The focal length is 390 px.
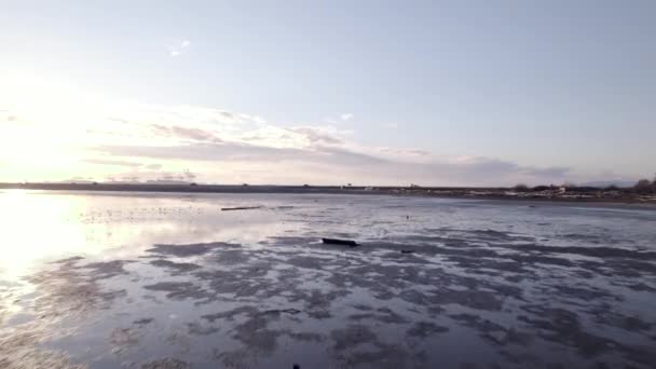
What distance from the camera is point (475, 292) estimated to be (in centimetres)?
1036

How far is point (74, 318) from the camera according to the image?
26.9 ft

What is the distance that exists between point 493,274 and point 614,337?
202 inches

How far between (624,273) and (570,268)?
1489 mm

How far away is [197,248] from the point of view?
55.7ft

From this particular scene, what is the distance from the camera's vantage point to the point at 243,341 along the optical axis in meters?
7.06

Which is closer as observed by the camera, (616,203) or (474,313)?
(474,313)

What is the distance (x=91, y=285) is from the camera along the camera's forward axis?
35.6ft

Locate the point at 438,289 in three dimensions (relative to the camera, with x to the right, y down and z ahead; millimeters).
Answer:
(3034, 2886, 10641)

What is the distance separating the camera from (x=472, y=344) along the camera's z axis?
701cm

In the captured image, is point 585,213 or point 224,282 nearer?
point 224,282

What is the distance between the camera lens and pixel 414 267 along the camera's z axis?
13469 millimetres

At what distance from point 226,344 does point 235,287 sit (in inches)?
153

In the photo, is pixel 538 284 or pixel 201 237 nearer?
pixel 538 284

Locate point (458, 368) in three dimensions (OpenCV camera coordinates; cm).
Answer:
(204, 288, 607)

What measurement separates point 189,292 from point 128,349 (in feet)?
11.5

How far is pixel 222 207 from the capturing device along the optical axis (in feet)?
140

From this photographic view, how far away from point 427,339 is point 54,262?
43.7ft

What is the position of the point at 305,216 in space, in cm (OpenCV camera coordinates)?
(-193, 278, 3384)

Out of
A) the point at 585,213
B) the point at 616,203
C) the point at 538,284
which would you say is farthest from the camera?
the point at 616,203

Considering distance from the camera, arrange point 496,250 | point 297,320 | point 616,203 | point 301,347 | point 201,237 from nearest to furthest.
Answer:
point 301,347
point 297,320
point 496,250
point 201,237
point 616,203

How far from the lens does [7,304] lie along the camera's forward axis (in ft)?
29.8

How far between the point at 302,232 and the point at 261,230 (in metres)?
2.66
